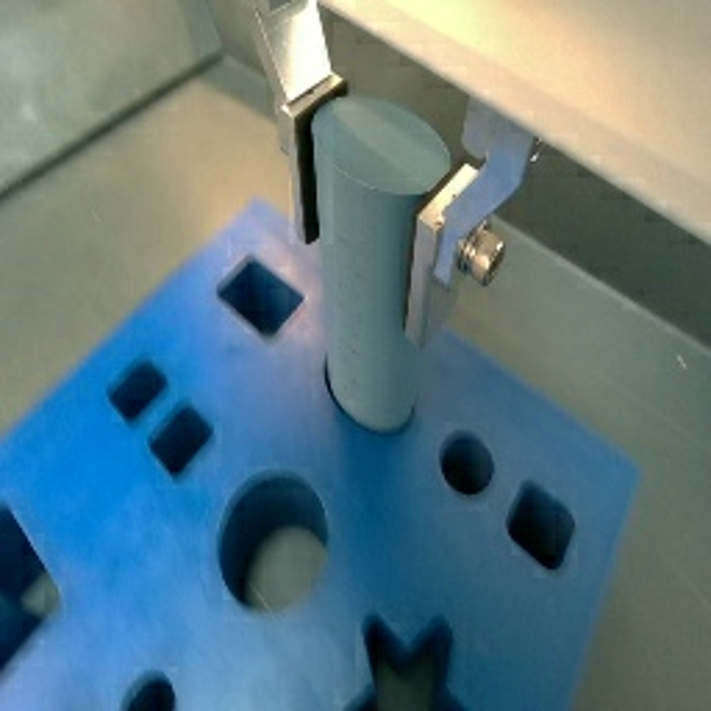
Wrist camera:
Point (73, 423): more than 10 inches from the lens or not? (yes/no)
no

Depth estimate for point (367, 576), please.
about 6.4 inches

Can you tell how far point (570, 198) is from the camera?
about 11.2 inches

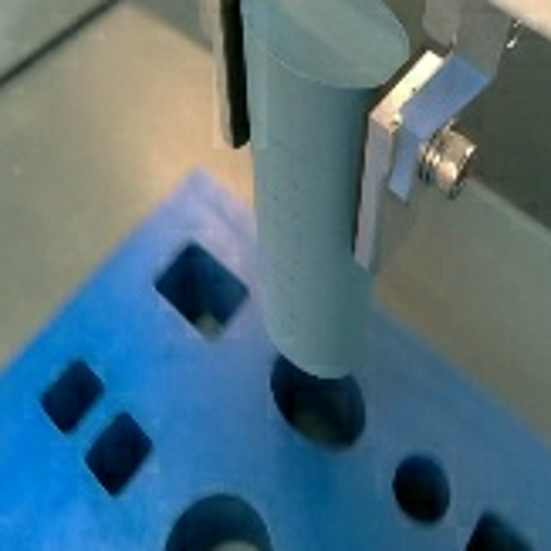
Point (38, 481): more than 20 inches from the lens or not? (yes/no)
no

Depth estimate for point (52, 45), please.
about 17.5 inches

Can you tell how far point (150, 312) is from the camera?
about 9.9 inches

